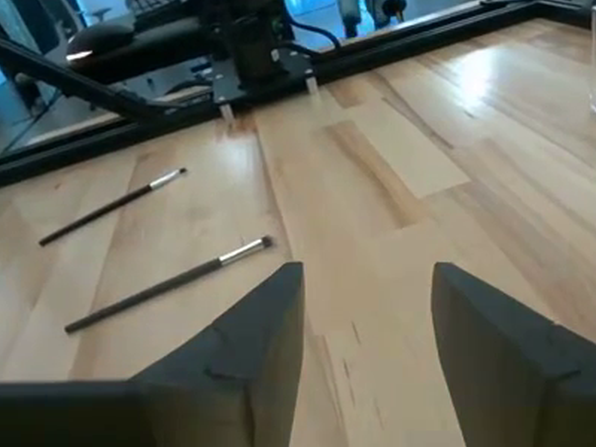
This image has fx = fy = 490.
How much do the fingers need to go left or right to get in line with the thin dark handle @ <213, 264>? Give it in cm. Return JSON. Use signs: + is right. Answer: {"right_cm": -8.6}
The thin dark handle @ <213, 264>: still ahead of the fingertips after they advance 33 centimetres in the direction they face? Return JSON. Answer: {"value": false}
